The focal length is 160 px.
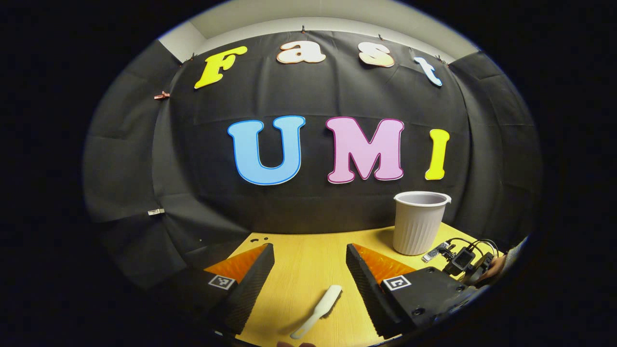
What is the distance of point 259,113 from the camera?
21.60 inches

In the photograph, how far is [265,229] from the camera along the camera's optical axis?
66.0 centimetres

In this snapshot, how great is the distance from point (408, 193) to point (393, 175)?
0.112m

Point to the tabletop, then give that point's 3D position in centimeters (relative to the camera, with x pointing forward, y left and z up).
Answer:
(309,260), at (49.2, -0.6, -35.1)

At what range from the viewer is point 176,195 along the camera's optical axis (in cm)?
53.7

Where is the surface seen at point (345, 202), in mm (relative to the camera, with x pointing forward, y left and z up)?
(630, -162, -121)

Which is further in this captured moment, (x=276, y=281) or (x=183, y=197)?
(x=183, y=197)

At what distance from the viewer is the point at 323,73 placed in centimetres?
51.4

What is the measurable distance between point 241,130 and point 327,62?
0.515 meters

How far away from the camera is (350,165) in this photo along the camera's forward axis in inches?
23.47

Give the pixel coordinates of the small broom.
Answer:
(318, 311)

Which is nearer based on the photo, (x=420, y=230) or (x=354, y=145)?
(x=420, y=230)

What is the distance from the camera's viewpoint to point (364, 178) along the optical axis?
0.596 meters

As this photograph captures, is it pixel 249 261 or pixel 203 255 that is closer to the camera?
pixel 249 261

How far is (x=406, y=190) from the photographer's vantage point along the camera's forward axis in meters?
0.601

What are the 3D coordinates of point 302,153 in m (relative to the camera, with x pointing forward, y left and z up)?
(0.588, 0.019, 0.103)

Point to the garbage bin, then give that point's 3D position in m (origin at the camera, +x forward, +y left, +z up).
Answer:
(418,223), at (0.399, -0.372, -0.177)

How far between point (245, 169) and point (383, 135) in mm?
587

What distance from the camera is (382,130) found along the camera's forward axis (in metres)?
0.558

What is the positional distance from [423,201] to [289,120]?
68.7cm
